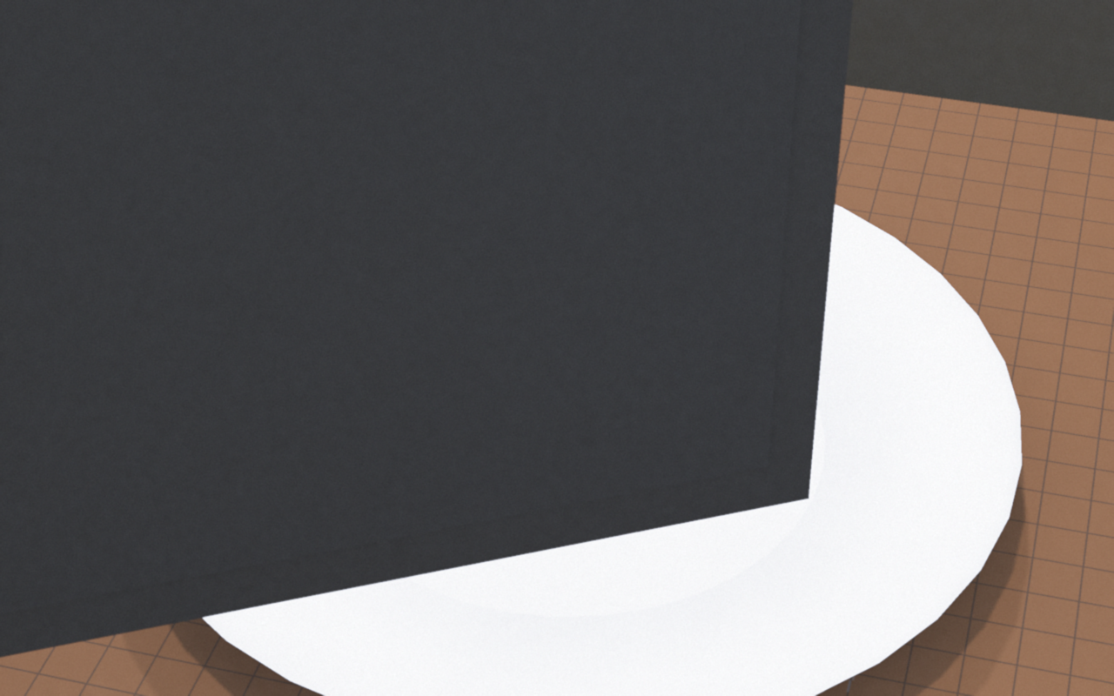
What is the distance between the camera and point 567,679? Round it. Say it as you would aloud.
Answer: fifty-five centimetres
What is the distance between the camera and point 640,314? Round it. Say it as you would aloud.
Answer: thirty-seven centimetres
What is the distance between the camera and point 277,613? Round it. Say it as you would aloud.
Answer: fifty-seven centimetres
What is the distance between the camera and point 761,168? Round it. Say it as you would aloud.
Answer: thirty-six centimetres
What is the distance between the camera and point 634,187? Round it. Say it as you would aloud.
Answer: thirty-five centimetres
